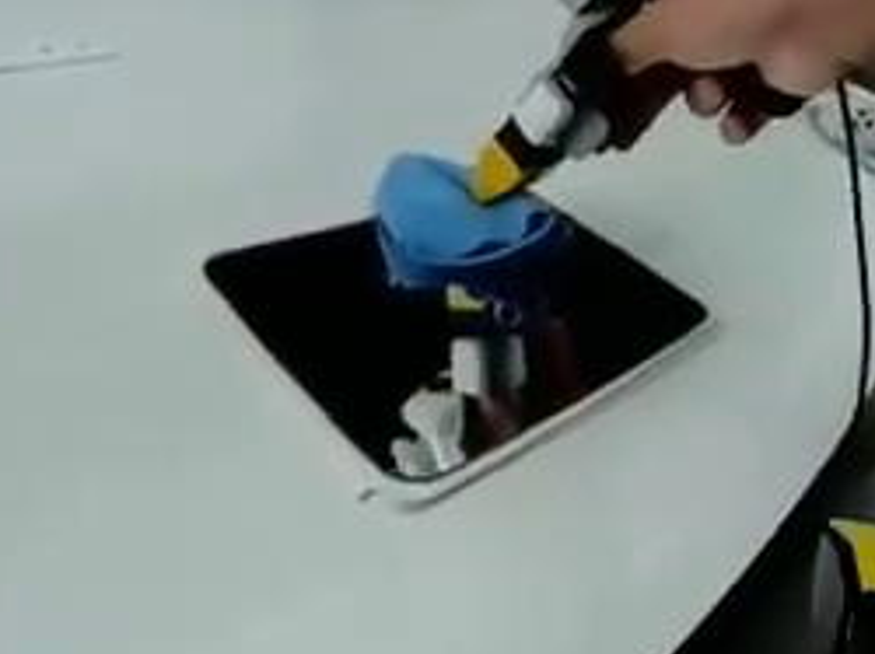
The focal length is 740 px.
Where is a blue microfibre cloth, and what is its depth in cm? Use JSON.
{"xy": [442, 239], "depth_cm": 39.0}
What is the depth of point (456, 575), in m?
0.23
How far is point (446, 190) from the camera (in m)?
0.42
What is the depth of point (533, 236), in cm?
39.1
